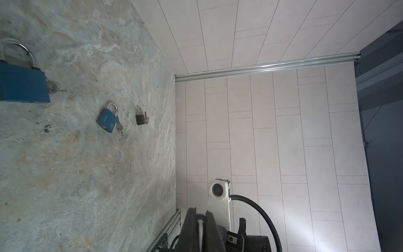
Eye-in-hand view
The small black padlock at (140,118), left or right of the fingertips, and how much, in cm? Left: 16.1 centimetres.
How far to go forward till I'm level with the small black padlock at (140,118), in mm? Around 344 millimetres.
